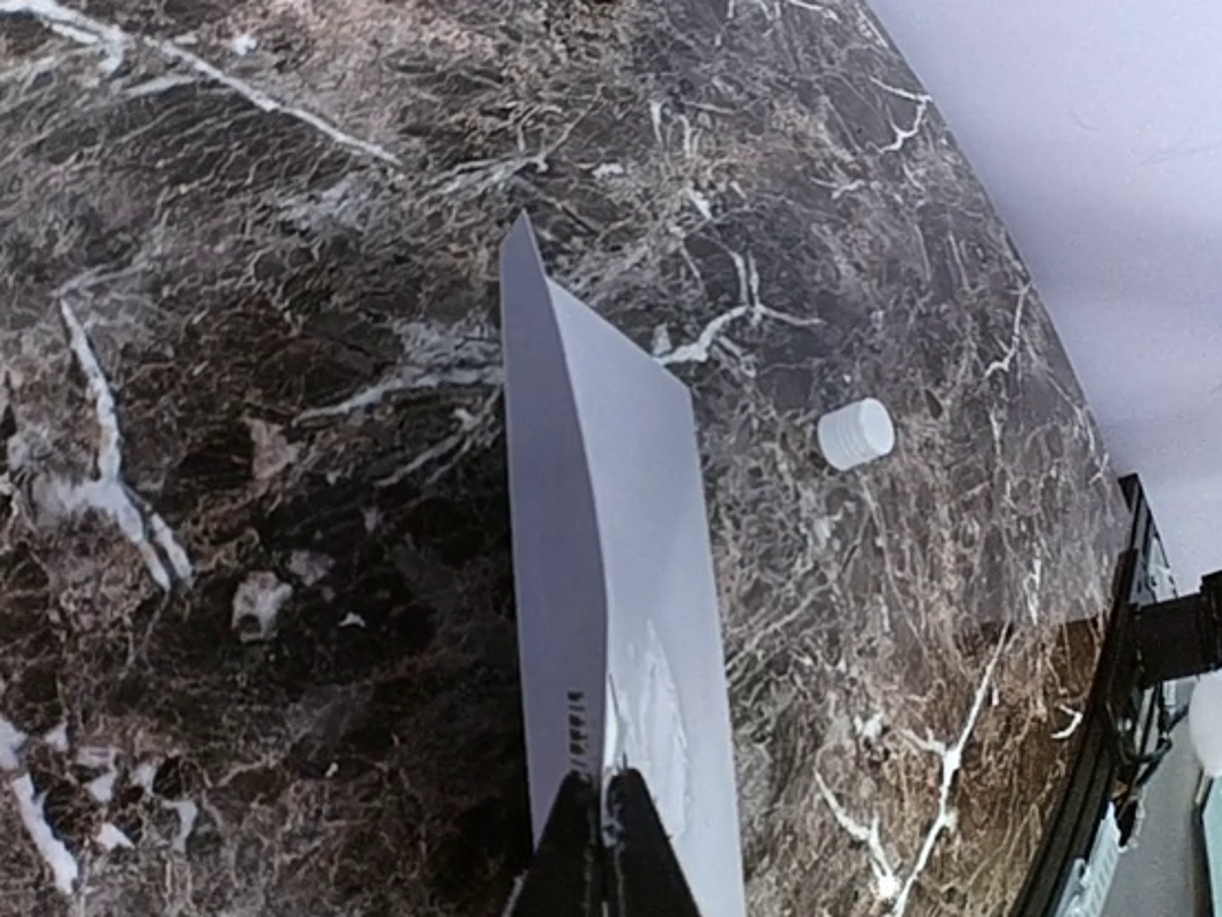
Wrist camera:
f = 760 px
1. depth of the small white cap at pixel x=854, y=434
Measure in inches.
Depth: 11.0 in.
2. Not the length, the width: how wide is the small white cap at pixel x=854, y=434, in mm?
I'd estimate 22 mm.
